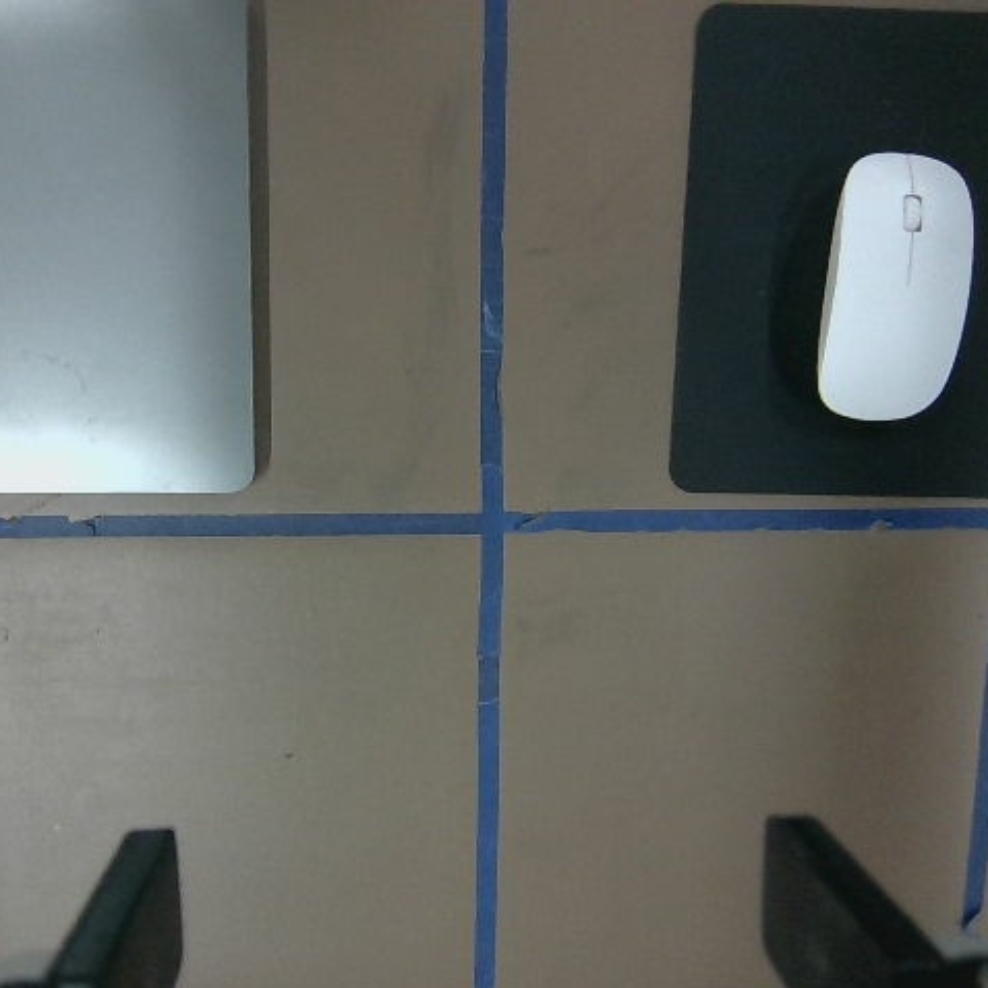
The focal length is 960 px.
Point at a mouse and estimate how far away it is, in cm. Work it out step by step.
Pixel: (902, 237)
Edges: (881, 418), (914, 153)
Size in pixels = sqrt((914 - 881)^2 + (418 - 153)^2) = 267 px
Real size: about 11.0 cm
Depth = focal length * real size / size in pixels = 960 * 11.0 / 267 = 39.6 cm
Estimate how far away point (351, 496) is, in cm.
43.0
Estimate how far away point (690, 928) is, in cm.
46.4
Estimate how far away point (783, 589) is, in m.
0.440
